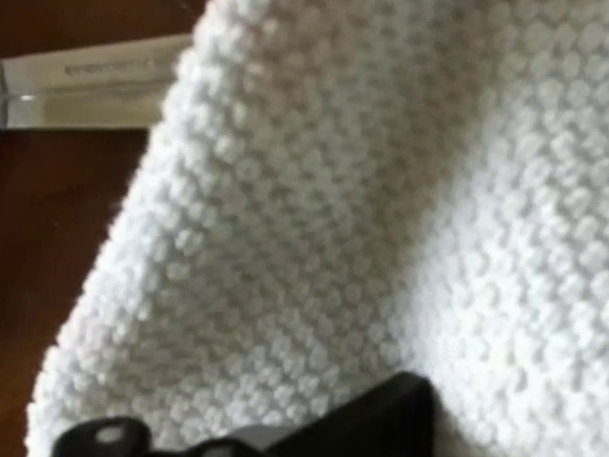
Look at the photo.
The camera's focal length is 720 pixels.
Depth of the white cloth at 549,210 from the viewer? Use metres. Approx. 0.120 meters.
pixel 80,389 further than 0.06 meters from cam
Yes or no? Yes.
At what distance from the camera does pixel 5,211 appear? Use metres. Approx. 0.168 meters.
